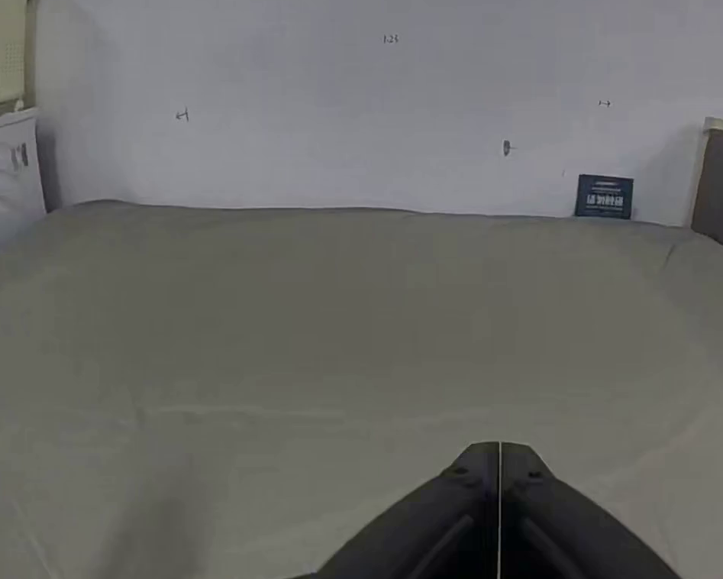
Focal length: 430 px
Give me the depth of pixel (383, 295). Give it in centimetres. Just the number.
71.2

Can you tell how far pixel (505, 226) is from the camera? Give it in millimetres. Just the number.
1020

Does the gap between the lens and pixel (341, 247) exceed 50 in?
nope

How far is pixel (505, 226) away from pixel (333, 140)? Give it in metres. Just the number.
0.527

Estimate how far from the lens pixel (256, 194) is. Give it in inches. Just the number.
49.8

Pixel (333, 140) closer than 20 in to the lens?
nope

